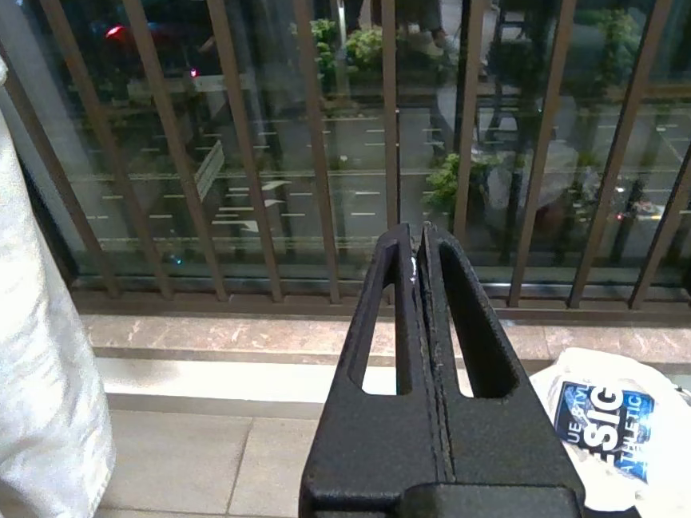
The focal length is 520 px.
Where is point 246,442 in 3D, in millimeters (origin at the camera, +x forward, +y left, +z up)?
(1215, 228, -426)

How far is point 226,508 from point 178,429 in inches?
9.20

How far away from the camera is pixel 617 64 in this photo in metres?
0.805

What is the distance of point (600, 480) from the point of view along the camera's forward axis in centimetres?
75.6

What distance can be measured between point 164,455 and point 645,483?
0.981 metres

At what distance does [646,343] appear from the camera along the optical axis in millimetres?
1025

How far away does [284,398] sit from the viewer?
1.194 m

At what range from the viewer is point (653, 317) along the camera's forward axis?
3.420ft

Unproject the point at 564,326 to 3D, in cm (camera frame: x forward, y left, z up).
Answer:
(108.3, -46.7, -14.2)

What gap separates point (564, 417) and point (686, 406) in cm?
18.2

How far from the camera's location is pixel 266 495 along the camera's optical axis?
1128mm

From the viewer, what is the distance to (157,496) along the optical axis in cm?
113.9

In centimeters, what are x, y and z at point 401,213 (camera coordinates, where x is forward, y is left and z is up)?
(103.8, -11.3, 9.2)

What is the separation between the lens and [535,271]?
1.085m

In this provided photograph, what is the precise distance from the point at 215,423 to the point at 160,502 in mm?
201

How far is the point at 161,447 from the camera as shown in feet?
4.008
